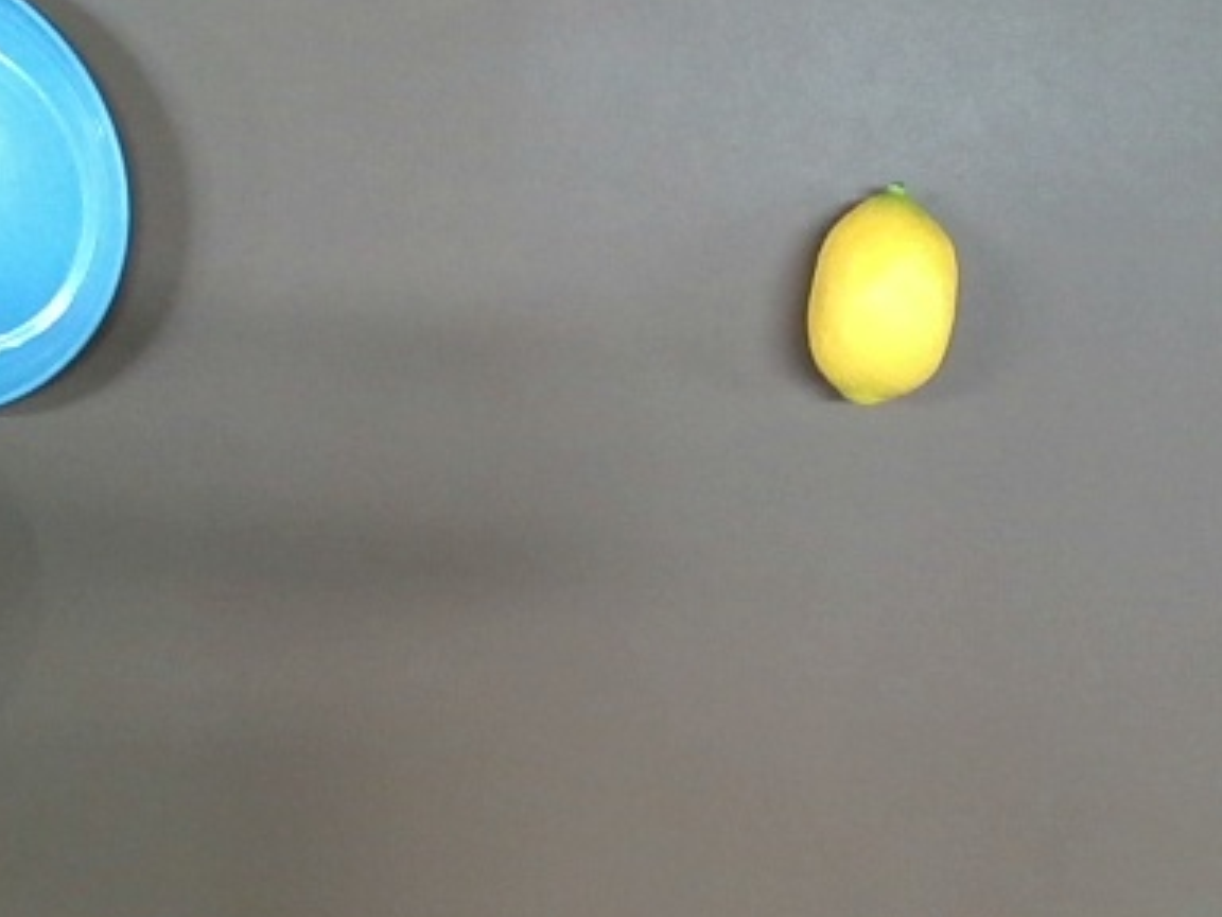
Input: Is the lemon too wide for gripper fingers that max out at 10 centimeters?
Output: No.
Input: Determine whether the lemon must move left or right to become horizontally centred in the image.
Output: left
